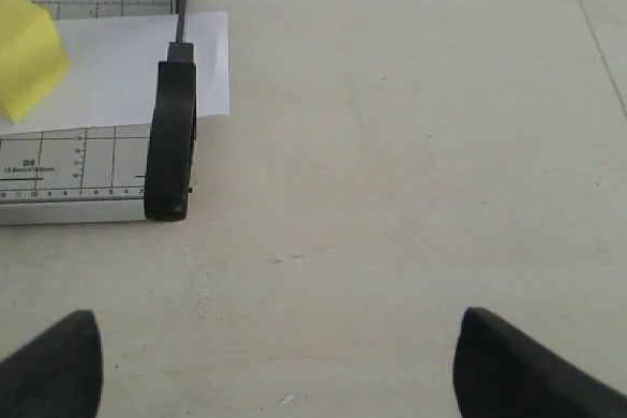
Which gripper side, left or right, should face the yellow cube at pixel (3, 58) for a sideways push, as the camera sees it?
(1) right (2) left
2
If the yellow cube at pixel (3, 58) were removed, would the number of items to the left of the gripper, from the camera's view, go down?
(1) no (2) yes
2
